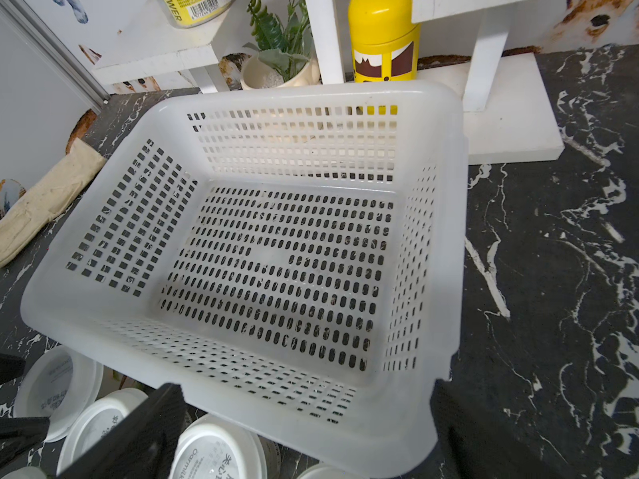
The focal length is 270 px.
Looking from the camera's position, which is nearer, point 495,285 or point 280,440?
point 280,440

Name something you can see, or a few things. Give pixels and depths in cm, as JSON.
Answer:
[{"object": "basket", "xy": [450, 248], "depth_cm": 16.5}]

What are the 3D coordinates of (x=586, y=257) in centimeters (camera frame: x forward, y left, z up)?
(24.3, -23.1, -1.5)

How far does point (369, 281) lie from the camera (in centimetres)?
26.8

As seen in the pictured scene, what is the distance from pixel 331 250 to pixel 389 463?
0.191m

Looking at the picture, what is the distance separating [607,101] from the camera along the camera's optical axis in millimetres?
309

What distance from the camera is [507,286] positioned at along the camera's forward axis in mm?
247

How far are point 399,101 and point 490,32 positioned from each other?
108mm

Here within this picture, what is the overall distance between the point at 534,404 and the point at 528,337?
4.6 centimetres

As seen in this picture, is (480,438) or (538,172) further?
(538,172)

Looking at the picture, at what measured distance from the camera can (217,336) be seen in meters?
0.275

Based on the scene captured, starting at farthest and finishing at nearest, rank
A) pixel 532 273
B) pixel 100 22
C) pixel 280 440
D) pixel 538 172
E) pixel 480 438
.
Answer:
pixel 100 22 > pixel 538 172 > pixel 532 273 > pixel 280 440 > pixel 480 438

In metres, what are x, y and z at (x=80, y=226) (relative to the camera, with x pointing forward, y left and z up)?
(0.266, 0.246, 0.012)

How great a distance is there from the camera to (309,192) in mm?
336

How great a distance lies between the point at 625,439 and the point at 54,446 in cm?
49.7

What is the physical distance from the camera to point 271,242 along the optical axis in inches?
12.44

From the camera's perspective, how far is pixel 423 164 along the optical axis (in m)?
0.244

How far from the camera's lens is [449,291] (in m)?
0.154
